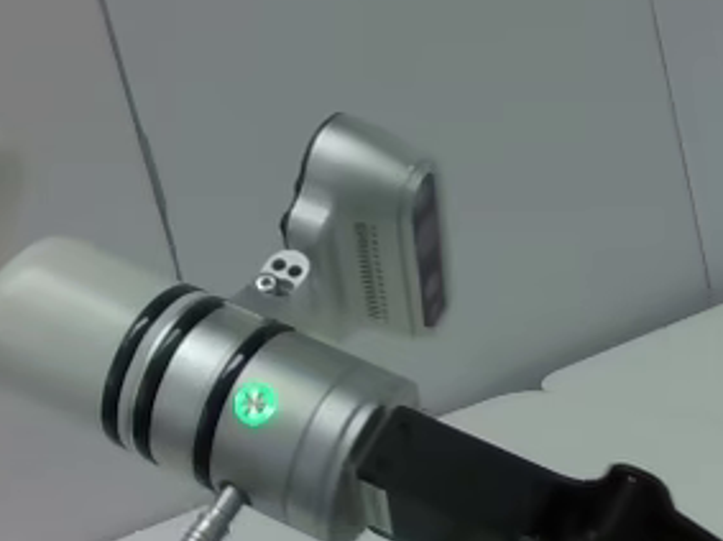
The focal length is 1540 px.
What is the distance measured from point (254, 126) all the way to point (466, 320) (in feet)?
0.662

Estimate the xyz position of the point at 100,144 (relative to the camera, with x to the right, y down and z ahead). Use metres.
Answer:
(-0.154, -0.075, 0.930)

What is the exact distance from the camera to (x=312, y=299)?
58.1cm

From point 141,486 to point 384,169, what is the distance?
44.8 centimetres

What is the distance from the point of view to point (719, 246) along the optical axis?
1.147 m

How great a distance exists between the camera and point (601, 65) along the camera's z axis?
1088 millimetres

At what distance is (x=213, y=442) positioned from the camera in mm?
511

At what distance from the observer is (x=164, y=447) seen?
52.3cm

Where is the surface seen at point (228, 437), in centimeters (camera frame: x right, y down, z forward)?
(-4.3, 5.5, 50.9)

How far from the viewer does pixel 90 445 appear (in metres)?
0.940

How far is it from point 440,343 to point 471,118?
0.504ft

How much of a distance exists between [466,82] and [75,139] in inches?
10.63

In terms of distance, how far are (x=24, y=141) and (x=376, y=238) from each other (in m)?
0.393

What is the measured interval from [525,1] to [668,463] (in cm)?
37.7

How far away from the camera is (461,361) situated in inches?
41.38

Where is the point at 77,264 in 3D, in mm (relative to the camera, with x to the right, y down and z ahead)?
(-98, -2, 544)

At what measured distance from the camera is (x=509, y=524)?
471mm

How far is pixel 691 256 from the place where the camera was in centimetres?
113.5
